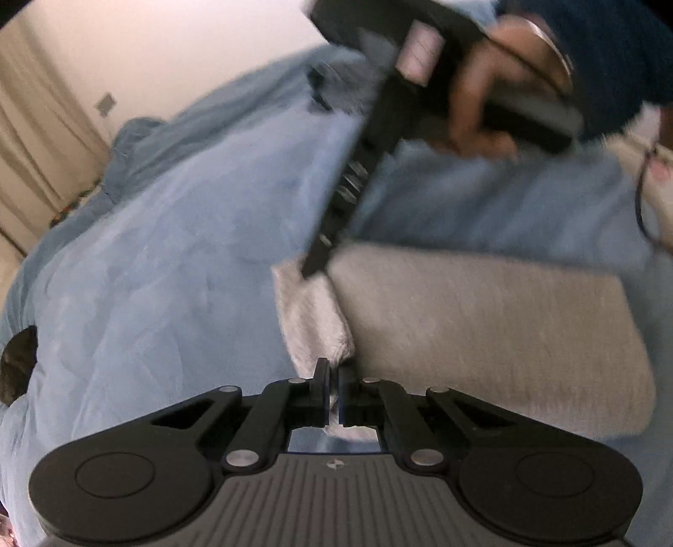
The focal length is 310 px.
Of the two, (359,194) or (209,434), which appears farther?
(359,194)

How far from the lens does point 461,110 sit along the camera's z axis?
136mm

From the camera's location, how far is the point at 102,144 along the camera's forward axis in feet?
4.009

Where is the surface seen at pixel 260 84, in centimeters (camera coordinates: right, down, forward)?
(-22.4, -62.3, 76.3)

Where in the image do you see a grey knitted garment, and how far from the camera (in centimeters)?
(483, 333), 15.3 centimeters

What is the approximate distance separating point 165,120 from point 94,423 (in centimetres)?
134.1

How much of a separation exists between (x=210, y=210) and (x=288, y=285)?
20.2cm

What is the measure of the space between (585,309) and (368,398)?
0.131m

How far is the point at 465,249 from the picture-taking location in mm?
190

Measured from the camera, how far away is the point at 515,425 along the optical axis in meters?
0.066

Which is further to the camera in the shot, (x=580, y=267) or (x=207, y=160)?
(x=207, y=160)

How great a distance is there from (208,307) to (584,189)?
0.325 m

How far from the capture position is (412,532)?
41 millimetres

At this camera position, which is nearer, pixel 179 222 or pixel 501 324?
pixel 501 324

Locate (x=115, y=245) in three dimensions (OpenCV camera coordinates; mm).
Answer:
(-378, -83, 437)

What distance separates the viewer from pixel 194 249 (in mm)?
321

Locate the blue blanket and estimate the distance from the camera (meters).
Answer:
[159,261], 0.345 meters

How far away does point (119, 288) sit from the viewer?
36.8 cm

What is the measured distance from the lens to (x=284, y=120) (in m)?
0.422
